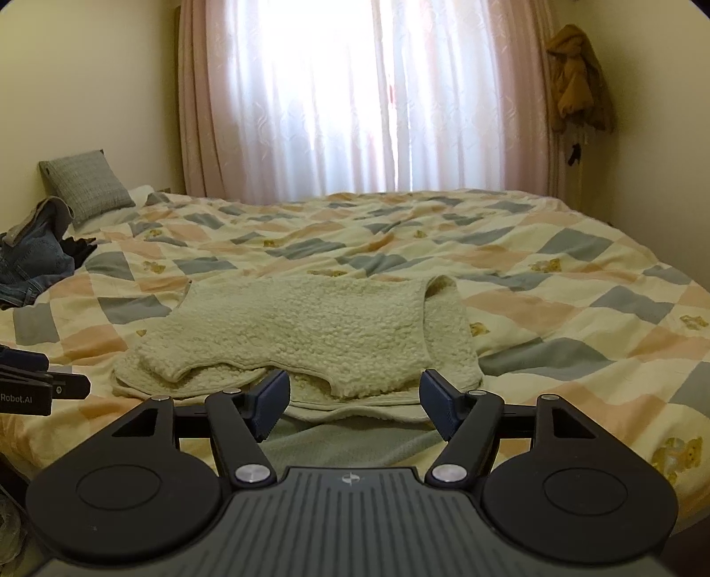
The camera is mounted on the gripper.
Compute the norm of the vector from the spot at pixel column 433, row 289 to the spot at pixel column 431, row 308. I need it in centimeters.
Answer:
Roughly 5.7 centimeters in a straight line.
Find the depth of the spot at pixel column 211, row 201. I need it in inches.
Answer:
Estimated at 58.6 inches.
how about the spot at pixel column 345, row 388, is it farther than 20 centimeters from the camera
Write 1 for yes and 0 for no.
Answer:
1
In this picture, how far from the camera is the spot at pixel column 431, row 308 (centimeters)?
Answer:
The camera is 45.0 centimeters from the spot at pixel column 431, row 308.
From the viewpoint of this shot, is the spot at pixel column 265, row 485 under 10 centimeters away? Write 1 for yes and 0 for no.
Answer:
1
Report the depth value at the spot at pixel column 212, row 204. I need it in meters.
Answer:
Maybe 1.466 meters.
